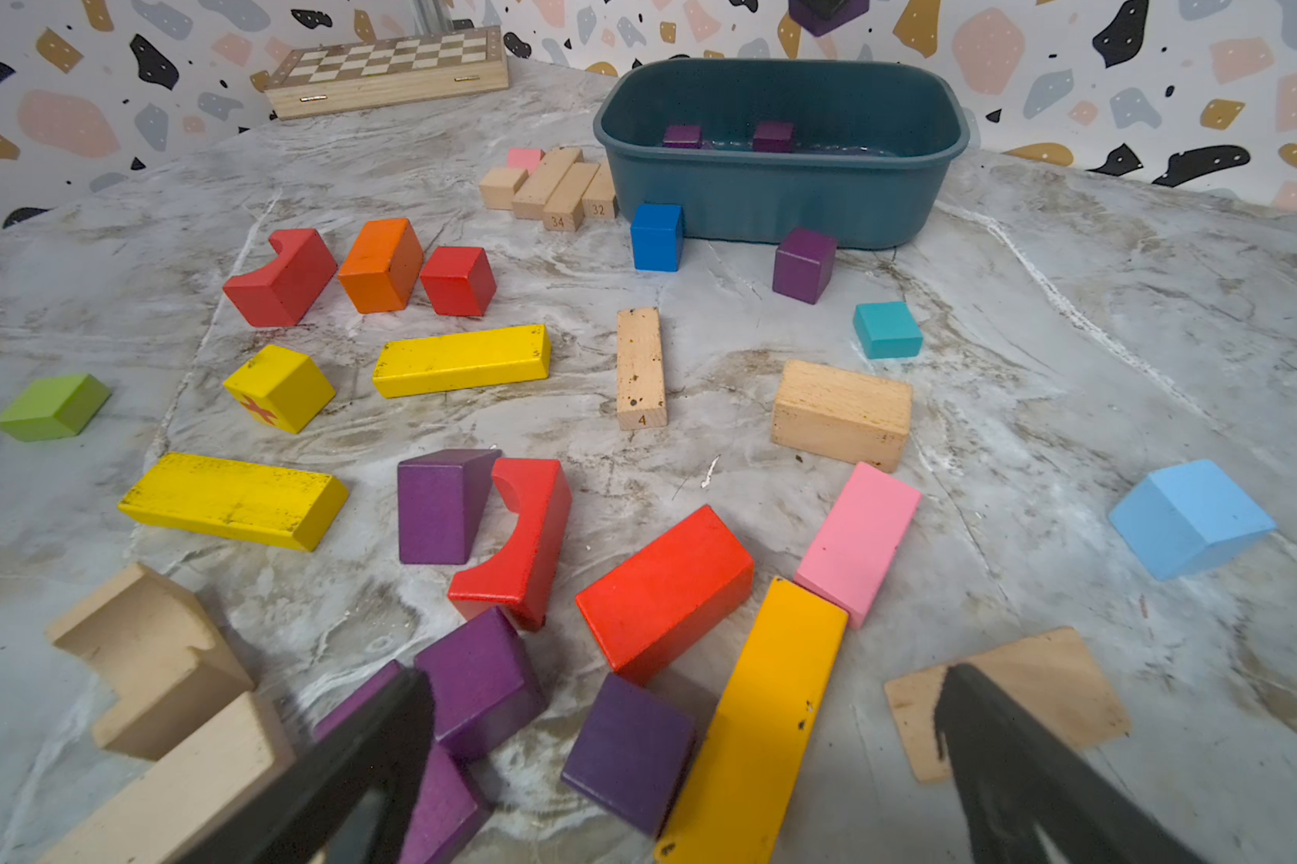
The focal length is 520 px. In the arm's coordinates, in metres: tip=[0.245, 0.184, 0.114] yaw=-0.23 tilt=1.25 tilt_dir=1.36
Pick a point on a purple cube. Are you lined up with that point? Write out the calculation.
Purple cube: at (635, 743)
Going straight down, the gripper lands at: (705, 795)
Offset right in the picture ≈ -0.021 m
Offset up in the picture ≈ 0.010 m
Picture right, in the arm's axes = (cos(yaw), sin(yaw)) = (cos(-0.23), sin(-0.23)) = (0.974, -0.228)
Picture up, in the arm's axes = (-sin(yaw), cos(yaw)) = (0.228, 0.974)
Move = offset right × picture right + offset up × picture up = -0.021 × (0.974, -0.228) + 0.010 × (0.228, 0.974) = (-0.018, 0.015) m
Goal = tip + move = (0.245, 0.184) + (-0.018, 0.015) = (0.227, 0.199) m
Distance to move = √((-0.018)² + 0.015²) = 0.023 m
Lined up (within 0.02 m)? 0.023 ≥ 0.02, so no
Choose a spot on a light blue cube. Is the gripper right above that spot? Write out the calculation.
Light blue cube: at (1184, 519)
Going straight down, the gripper lands at: (705, 795)
Offset right in the picture ≈ 0.178 m
Offset up in the picture ≈ 0.076 m
Picture right, in the arm's axes = (cos(yaw), sin(yaw)) = (cos(-0.23), sin(-0.23)) = (0.974, -0.228)
Picture up, in the arm's axes = (-sin(yaw), cos(yaw)) = (0.228, 0.974)
Move = offset right × picture right + offset up × picture up = 0.178 × (0.974, -0.228) + 0.076 × (0.228, 0.974) = (0.191, 0.033) m
Goal = tip + move = (0.245, 0.184) + (0.191, 0.033) = (0.436, 0.217) m
Distance to move = √(0.191² + 0.033²) = 0.194 m
Lined up (within 0.02 m)? 0.194 ≥ 0.02, so no
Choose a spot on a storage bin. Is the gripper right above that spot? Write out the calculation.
Storage bin: at (876, 115)
Going straight down, the gripper lands at: (705, 795)
Offset right in the picture ≈ 0.145 m
Offset up in the picture ≈ 0.418 m
Picture right, in the arm's axes = (cos(yaw), sin(yaw)) = (cos(-0.23), sin(-0.23)) = (0.974, -0.228)
Picture up, in the arm's axes = (-sin(yaw), cos(yaw)) = (0.228, 0.974)
Move = offset right × picture right + offset up × picture up = 0.145 × (0.974, -0.228) + 0.418 × (0.228, 0.974) = (0.237, 0.374) m
Goal = tip + move = (0.245, 0.184) + (0.237, 0.374) = (0.482, 0.558) m
Distance to move = √(0.237² + 0.374²) = 0.443 m
Lined up (within 0.02 m)? 0.443 ≥ 0.02, so no
